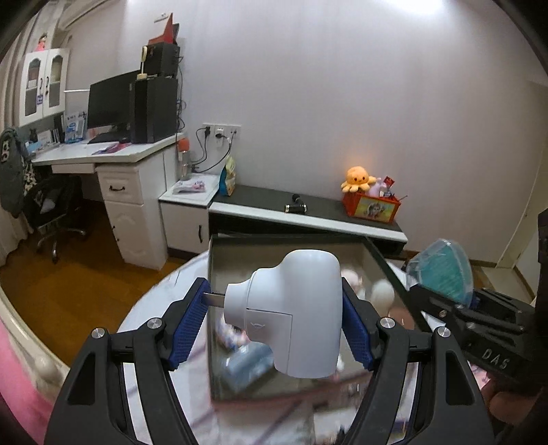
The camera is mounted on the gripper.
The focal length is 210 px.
Prompt: how far away is the surface at 272,198 from the camera in this shot
Tell me briefly.
Response: I'd estimate 127.5 centimetres.

Prompt: Let me know the depth of the surface at 181,284. Tell me briefly.
Response: It's 29.0 centimetres away.

Prompt: Using depth, how far is the surface at 345,64 from the surface at 357,74? Tell me briefly.
Response: About 8.9 centimetres apart.

Prompt: Seen from the camera, which is farther off, the surface at 445,219 or the surface at 357,74? Tell me briefly.
Response: The surface at 445,219.

